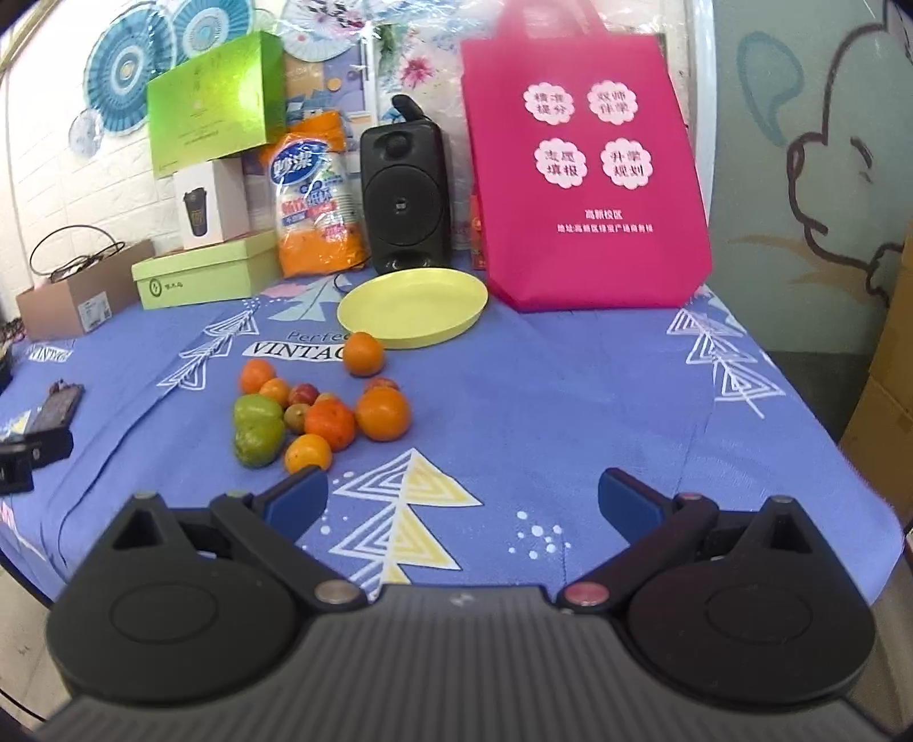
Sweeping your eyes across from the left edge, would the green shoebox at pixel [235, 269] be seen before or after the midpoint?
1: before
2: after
1
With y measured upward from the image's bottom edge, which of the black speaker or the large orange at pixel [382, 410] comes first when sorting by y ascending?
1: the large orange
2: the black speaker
1
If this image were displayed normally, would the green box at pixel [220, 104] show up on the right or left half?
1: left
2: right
1
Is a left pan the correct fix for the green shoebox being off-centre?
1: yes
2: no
1
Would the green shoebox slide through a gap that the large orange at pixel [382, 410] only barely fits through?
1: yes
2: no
2
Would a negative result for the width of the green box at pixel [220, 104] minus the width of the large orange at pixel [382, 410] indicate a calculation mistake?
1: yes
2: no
1
